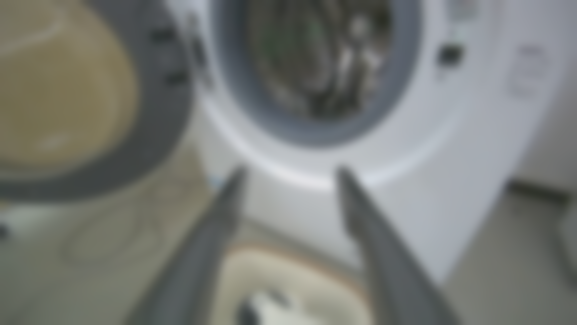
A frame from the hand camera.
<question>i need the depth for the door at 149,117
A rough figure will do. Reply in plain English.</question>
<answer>From the viewpoint of this photo, the door at 149,117 is 16 inches away.</answer>
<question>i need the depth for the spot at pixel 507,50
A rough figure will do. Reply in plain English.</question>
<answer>The spot at pixel 507,50 has a depth from the camera of 8 inches.</answer>
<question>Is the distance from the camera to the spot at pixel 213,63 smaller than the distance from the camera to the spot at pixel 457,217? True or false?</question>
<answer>false</answer>
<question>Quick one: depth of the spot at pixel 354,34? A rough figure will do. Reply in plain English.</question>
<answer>The camera is separated from the spot at pixel 354,34 by 24 inches.</answer>
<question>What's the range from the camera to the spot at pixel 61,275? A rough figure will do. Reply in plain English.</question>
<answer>The estimated depth of the spot at pixel 61,275 from the camera is 22 inches.</answer>
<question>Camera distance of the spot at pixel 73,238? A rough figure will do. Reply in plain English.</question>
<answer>The spot at pixel 73,238 lies at roughly 27 inches from the camera.</answer>
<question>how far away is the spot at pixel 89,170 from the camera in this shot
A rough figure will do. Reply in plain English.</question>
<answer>The spot at pixel 89,170 appears at a camera distance of 16 inches.</answer>
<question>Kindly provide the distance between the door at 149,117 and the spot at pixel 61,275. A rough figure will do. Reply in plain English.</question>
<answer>The distance from the door at 149,117 to the spot at pixel 61,275 is 22 inches.</answer>
